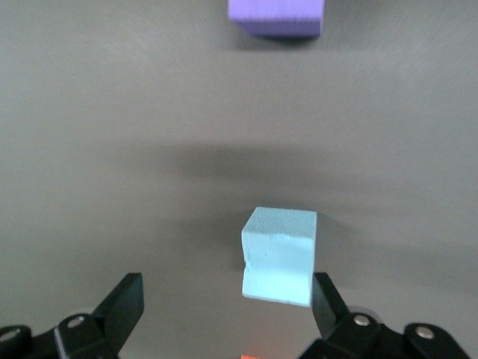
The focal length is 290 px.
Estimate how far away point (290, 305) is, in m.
0.315
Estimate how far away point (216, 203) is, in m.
0.303
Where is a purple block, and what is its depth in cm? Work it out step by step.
Position in the image: (275, 16)
Opposite edges: (229, 19), (323, 19)
Span in pixels = 323 − 229 = 94 px
Real span ≈ 6.2 cm
Depth = focal length × real span / span in pixels = 290 × 6.2 / 94 = 19.1 cm
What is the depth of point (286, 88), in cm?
25.5
